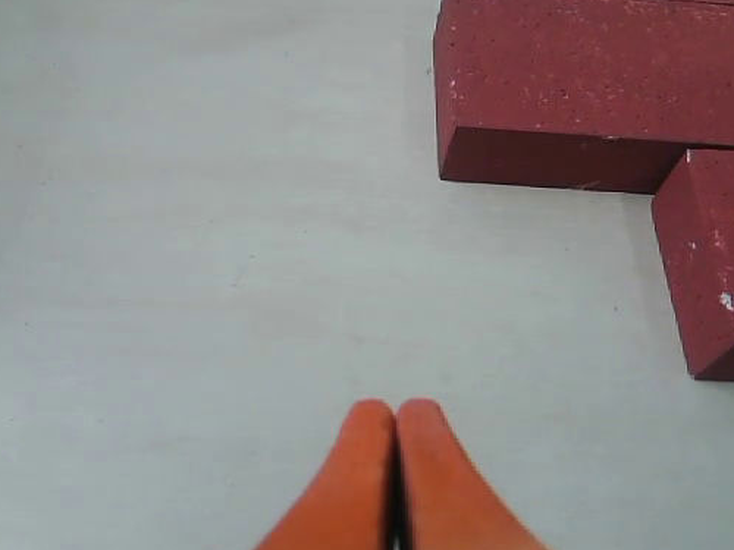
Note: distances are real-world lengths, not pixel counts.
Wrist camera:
How far is the spot at 276,0 from the spot at 698,225? Use a full sentence. The distance of the spot at 276,0 from the spot at 698,225 is about 12.1 in.
The spot at 361,109 closer than the spot at 477,396? nope
Which has the lower depth value, the spot at 615,74 or the spot at 276,0? Use a full sentence. For the spot at 615,74 versus the spot at 276,0, closer to the camera is the spot at 615,74.
Tell me how far into the scene the spot at 668,351 sits, measured from the camera. Use a full sentence. The z-distance from the camera to the spot at 668,351 is 15.2 in.
In three-dimensional space, how far apart are the spot at 702,2 and the spot at 361,109? Use a full sentence. The direct distance between the spot at 702,2 and the spot at 361,109 works out to 9.0 in.
